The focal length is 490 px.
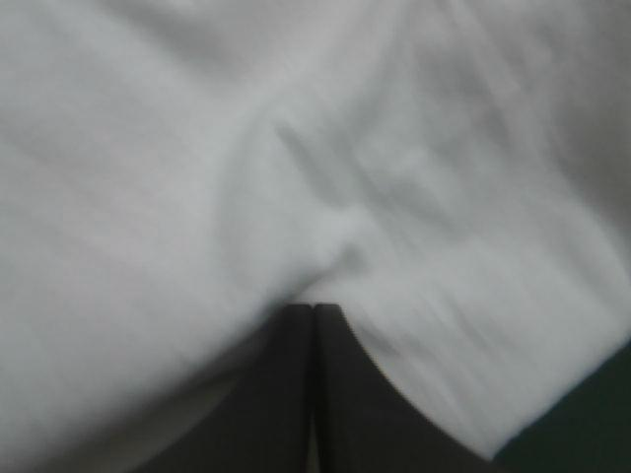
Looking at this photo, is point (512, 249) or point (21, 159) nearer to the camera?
point (21, 159)

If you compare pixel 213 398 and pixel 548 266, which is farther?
pixel 548 266

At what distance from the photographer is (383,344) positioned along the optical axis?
0.126m

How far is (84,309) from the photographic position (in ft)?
0.335

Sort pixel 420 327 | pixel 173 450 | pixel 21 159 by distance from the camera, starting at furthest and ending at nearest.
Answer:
pixel 420 327, pixel 21 159, pixel 173 450

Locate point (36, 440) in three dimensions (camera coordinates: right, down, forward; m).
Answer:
(-0.055, 0.046, 0.099)

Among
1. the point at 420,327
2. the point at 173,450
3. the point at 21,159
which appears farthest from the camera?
the point at 420,327

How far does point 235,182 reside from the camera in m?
0.113

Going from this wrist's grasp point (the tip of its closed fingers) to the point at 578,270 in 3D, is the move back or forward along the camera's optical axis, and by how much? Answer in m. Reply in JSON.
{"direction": "forward", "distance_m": 0.028}

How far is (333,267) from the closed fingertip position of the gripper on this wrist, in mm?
18

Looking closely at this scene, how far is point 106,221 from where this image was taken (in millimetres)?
104

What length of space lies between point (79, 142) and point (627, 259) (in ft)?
0.515

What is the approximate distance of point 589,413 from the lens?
0.150 meters

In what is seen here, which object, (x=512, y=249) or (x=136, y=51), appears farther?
(x=512, y=249)

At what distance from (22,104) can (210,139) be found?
38 millimetres

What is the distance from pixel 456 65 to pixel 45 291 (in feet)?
0.377

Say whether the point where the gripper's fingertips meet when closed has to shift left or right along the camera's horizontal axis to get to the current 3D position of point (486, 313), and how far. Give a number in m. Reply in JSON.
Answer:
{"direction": "right", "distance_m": 0.047}

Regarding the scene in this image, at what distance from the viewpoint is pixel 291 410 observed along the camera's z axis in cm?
7.4

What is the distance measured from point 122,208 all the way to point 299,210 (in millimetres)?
40

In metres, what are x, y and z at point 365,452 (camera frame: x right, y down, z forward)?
(0.007, 0.030, 0.062)

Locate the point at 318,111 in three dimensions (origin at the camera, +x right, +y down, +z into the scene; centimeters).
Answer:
(0.2, -2.5, 12.0)

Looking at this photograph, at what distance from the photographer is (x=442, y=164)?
0.135 metres

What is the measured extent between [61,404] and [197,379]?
0.089 ft

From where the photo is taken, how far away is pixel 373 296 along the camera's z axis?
0.125 metres

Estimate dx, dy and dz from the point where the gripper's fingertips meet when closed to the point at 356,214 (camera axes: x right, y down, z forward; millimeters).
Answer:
(10, -31, 5)

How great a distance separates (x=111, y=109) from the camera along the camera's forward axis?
105 millimetres
